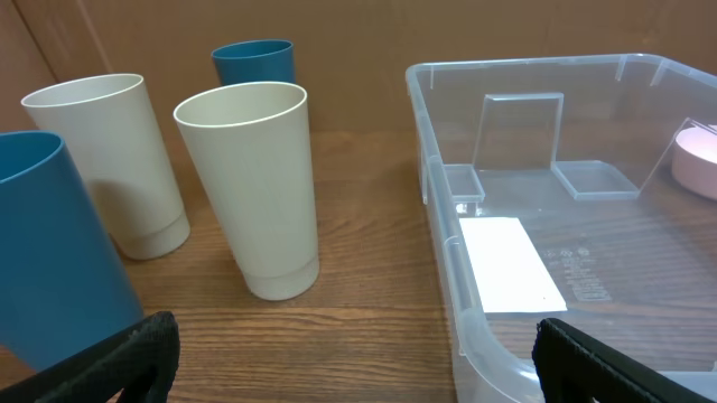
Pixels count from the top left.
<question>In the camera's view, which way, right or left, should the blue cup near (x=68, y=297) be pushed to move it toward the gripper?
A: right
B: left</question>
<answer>A</answer>
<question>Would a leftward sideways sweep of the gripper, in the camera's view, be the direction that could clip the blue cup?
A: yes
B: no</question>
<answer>A</answer>
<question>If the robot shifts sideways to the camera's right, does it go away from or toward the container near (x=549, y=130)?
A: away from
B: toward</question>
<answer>B</answer>
